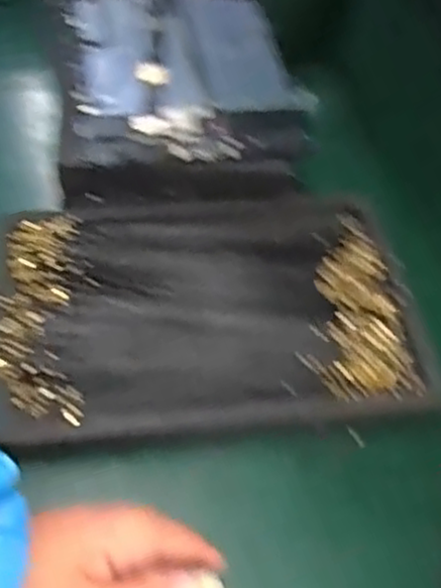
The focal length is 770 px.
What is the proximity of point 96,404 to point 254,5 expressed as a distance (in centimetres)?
34.9

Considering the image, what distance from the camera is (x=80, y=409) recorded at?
16.31 inches

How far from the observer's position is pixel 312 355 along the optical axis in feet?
1.466

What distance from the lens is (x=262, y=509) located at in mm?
408

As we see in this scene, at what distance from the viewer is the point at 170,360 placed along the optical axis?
43.8cm

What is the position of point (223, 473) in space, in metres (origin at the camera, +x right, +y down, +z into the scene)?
(0.001, 0.093, 0.413)

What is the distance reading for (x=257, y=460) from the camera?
416mm

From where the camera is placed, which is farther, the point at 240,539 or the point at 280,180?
the point at 280,180

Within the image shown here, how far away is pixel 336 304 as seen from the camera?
18.31 inches

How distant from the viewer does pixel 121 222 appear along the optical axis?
483mm

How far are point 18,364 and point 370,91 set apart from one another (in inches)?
16.31

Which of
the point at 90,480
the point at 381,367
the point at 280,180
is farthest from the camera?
the point at 280,180

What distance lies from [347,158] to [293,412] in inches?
10.43

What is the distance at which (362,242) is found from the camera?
49.9 cm

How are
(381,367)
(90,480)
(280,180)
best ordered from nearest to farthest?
(90,480) < (381,367) < (280,180)

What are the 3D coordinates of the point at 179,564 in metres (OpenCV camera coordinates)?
(-0.018, 0.112, 0.333)

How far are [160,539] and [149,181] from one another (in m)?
0.229

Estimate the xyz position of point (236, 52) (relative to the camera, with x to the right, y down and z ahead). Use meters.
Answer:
(0.012, -0.171, 0.534)

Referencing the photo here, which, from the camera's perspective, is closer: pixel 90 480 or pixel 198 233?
pixel 90 480

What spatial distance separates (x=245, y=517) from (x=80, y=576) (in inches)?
4.44

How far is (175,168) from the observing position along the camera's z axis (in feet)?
1.570

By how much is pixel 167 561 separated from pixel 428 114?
50.1 centimetres
